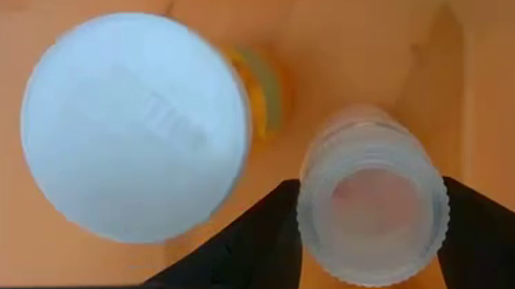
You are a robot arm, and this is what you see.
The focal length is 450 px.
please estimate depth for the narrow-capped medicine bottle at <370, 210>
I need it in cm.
approx. 9.0cm
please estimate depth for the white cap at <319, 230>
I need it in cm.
approx. 9.1cm
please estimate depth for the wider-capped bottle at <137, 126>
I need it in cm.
approx. 8.5cm
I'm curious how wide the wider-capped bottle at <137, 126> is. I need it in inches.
approx. 1.7in
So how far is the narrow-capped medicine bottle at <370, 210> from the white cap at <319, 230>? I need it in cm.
approx. 1.1cm
